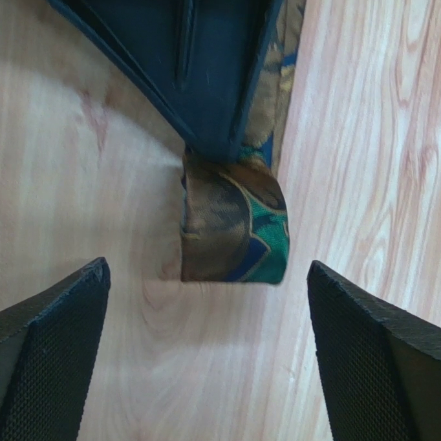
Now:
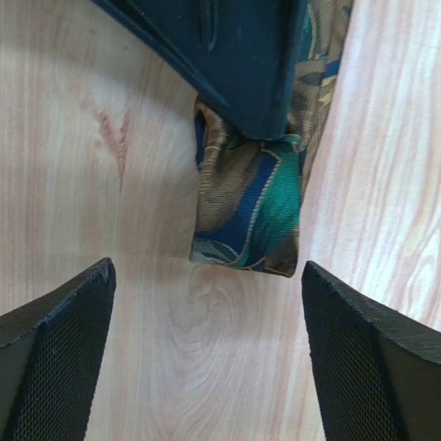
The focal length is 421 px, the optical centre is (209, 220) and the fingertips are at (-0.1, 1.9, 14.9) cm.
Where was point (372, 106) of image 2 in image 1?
[331, 100]
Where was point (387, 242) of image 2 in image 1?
[345, 225]
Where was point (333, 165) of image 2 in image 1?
[298, 152]
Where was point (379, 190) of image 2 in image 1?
[338, 177]
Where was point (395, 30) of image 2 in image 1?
[350, 37]
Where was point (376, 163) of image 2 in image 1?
[335, 152]
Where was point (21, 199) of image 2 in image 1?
out of view
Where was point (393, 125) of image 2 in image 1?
[349, 118]
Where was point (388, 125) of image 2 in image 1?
[345, 117]
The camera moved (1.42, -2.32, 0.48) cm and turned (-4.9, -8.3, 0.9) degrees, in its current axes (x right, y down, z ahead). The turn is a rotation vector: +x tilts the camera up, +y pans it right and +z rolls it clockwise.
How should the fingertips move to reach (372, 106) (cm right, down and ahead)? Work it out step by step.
In image 1: (331, 100)
Lens distortion: small
Without the rotation = (331, 100) rotated by (4.9, 8.3, -0.9) degrees = (403, 49)
Shift in y = 49 − 106 = -57 px
Pixels from centre = 49 − 220 = -171 px
Depth = (focal length × move down − pixels from centre × move ahead) ÷ shift = (421 × (-2.32) − (-171) × 0.48) ÷ (-57) = (-976.72 − (-82.08)) ÷ (-57) = -894.64 ÷ (-57) = 15.7 cm
Right of the camera = (x − centre x) × depth ÷ focal length = (372 − 209) × 15.7 ÷ 421 = 6.1 cm
Down from the camera = (y − centre y) × depth ÷ focal length = (106 − 220) × 15.7 ÷ 421 = -4.3 cm
From the fingertips = (right, down, depth) − fingertips = (6.1, -4.3, 15.7) − (-0.1, 1.9, 14.9) = (6.2, -6.2, 0.8) cm
Between the fingers? no
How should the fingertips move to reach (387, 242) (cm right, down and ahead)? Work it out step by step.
In image 1: (345, 225)
Lens distortion: small
Without the rotation = (345, 225) rotated by (4.9, 8.3, -0.9) degrees = (417, 185)
Shift in y = 185 − 242 = -57 px
Pixels from centre = 185 − 220 = -35 px
Depth = (focal length × move down − pixels from centre × move ahead) ÷ shift = (421 × (-2.32) − (-35) × 0.48) ÷ (-57) = (-976.72 − (-16.8)) ÷ (-57) = -959.92 ÷ (-57) = 16.8 cm
Right of the camera = (x − centre x) × depth ÷ focal length = (387 − 209) × 16.8 ÷ 421 = 7.1 cm
Down from the camera = (y − centre y) × depth ÷ focal length = (242 − 220) × 16.8 ÷ 421 = 0.9 cm
From the fingertips = (right, down, depth) − fingertips = (7.1, 0.9, 16.8) − (-0.1, 1.9, 14.9) = (7.2, -1.0, 1.9) cm
Between the fingers? no
